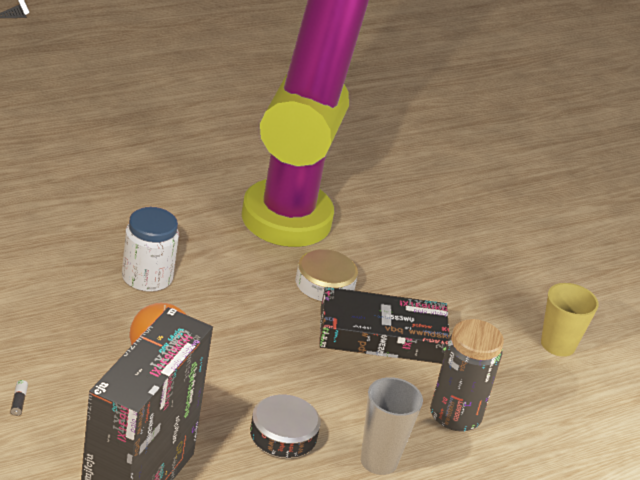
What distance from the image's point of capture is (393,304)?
2090mm

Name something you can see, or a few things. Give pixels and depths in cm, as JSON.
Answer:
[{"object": "can", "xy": [285, 426], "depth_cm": 186.8}]

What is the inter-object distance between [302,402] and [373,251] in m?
0.40

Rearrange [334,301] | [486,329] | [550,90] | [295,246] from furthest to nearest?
[550,90], [295,246], [334,301], [486,329]

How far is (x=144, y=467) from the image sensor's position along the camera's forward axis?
1.69m

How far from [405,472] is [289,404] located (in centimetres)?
16.7

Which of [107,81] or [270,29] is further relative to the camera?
[270,29]

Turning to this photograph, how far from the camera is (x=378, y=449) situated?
1.85 metres

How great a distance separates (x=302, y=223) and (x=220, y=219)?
0.13 metres

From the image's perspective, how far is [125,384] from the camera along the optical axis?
1.63 m

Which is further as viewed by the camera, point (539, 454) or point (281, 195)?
point (281, 195)

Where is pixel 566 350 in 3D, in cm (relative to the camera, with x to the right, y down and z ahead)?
(34.1, 15.3, 210.9)

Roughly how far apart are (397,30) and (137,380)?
4.347 feet

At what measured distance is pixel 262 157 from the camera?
239.7 cm

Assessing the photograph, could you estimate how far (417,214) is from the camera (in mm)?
2339

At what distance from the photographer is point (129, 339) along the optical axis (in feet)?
6.57

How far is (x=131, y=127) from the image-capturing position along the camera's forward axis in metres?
2.41

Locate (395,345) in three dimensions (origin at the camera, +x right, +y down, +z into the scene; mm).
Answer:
(101, 142, 2045)
